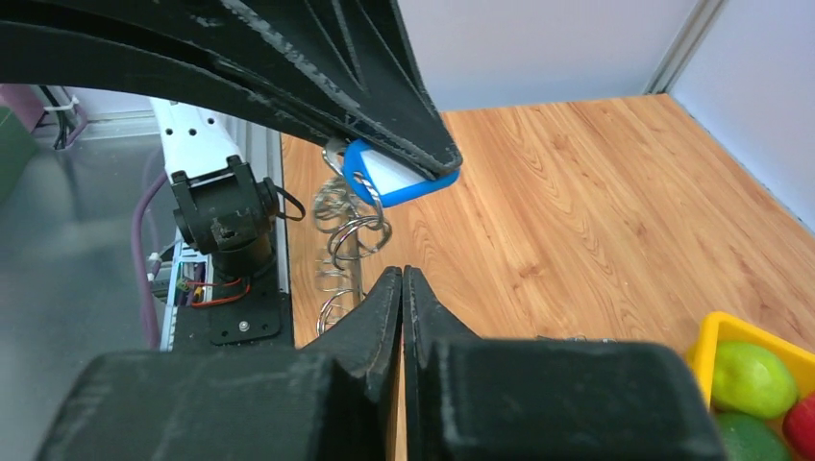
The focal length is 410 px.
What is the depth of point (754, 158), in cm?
65.3
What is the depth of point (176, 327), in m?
0.425
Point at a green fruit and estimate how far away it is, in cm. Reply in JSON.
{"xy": [753, 389], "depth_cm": 36.4}
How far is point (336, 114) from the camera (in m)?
0.113
